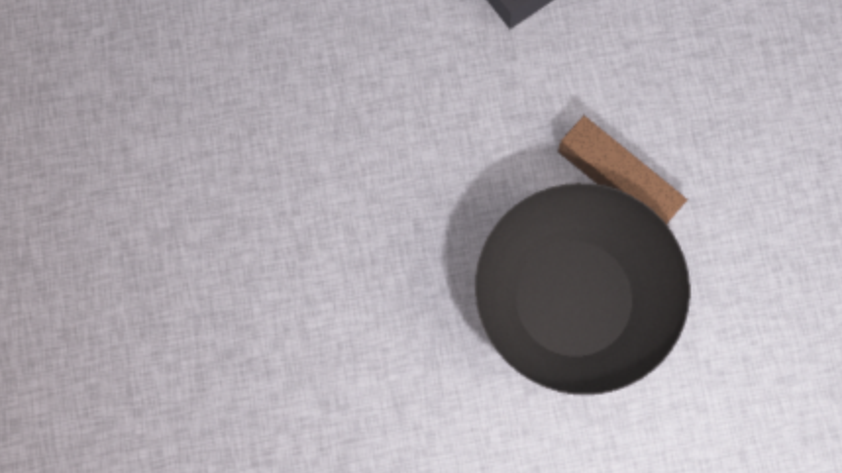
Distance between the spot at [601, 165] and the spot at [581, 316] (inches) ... 4.8
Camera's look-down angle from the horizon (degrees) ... 76
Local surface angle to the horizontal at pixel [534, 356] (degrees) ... 49
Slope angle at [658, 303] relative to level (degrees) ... 53
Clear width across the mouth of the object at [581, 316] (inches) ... 6.2
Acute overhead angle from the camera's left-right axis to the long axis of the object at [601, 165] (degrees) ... 42
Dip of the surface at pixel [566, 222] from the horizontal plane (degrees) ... 50
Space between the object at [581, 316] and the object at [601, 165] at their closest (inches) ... 0.6
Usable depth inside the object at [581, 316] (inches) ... 2.1
